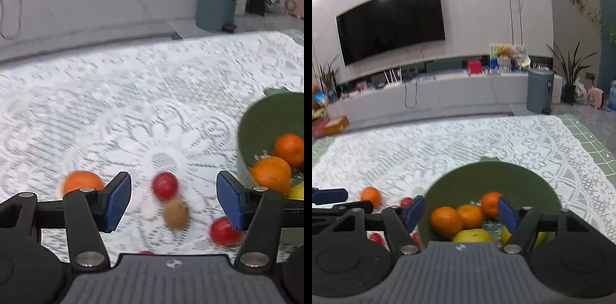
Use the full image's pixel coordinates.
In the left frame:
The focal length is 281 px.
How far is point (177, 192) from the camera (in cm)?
30.4
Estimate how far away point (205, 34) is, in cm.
167.3
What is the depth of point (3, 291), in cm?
4.2
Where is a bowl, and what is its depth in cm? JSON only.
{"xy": [303, 109], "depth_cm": 33.1}
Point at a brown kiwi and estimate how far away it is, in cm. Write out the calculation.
Position in the image: (175, 213)
Edge pixels: (162, 213), (189, 213)
Size in pixels = 189 - 162 = 27 px
True size ≈ 2.6 cm
Distance = focal length × true size / size in pixels = 281 × 2.6 / 27 = 27.1 cm
